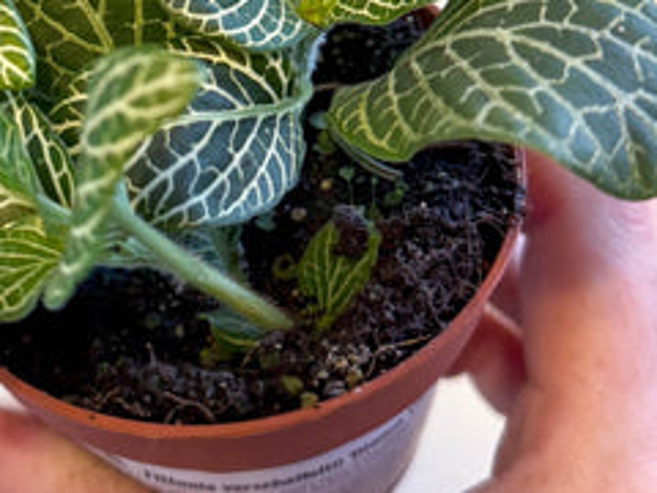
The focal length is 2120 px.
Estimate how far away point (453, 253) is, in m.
0.255
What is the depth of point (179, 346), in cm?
25.8
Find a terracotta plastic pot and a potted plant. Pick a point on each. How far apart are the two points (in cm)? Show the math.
Terracotta plastic pot: pixel (277, 450), depth ≈ 24.9 cm
Potted plant: pixel (228, 113), depth ≈ 23.6 cm
Gap in the image plane ≈ 4.1 cm
Depth gap = 24.9 - 23.6 = 1.3 cm
Total distance = sqrt(gap in the image plane^2 + depth gap^2) = sqrt(4.1^2 + 1.3^2) = 4.3 cm
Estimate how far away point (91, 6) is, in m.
0.246
